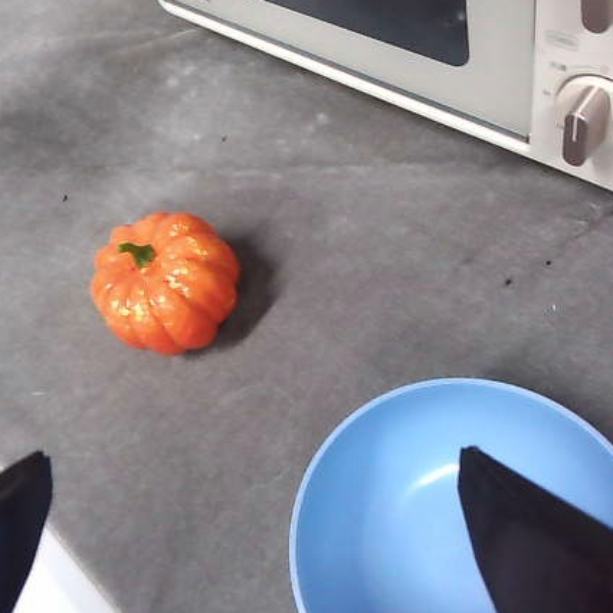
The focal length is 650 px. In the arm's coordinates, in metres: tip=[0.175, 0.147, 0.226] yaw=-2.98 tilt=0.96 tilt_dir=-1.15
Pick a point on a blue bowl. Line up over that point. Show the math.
Blue bowl: pixel (389, 586)
Going straight down, the gripper lands at: (407, 602)
Gap right in the image ≈ -0.006 m
Gap up in the image ≈ 0.006 m
Image right, in the arm's axes = (cos(yaw), sin(yaw)) = (cos(-2.98), sin(-2.98)) = (-0.987, -0.161)
Image up, in the arm's axes = (-sin(yaw), cos(yaw)) = (0.161, -0.987)
Move = gap right × image right + gap up × image up = -0.006 × (-0.987, -0.161) + 0.006 × (0.161, -0.987) = (0.007, -0.005) m
Target = tip + move = (0.175, 0.147) + (0.007, -0.005) = (0.182, 0.142) m
Length of the move = √(0.007² + (-0.005)²) = 0.009 m
Lined up before moving (within 0.02 m)? 0.009 < 0.02, so yes
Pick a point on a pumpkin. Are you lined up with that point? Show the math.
Pumpkin: pixel (164, 279)
Going straight down, the gripper lands at: (407, 602)
Gap right in the image ≈ -0.101 m
Gap up in the image ≈ 0.154 m
Image right, in the arm's axes = (cos(yaw), sin(yaw)) = (cos(-2.98), sin(-2.98)) = (-0.987, -0.161)
Image up, in the arm's axes = (-sin(yaw), cos(yaw)) = (0.161, -0.987)
Move = gap right × image right + gap up × image up = -0.101 × (-0.987, -0.161) + 0.154 × (0.161, -0.987) = (0.124, -0.136) m
Target = tip + move = (0.175, 0.147) + (0.124, -0.136) = (0.299, 0.011) m
Length of the move = √(0.124² + (-0.136)²) = 0.184 m
Lined up (within 0.02 m)? 0.184 ≥ 0.02, so no
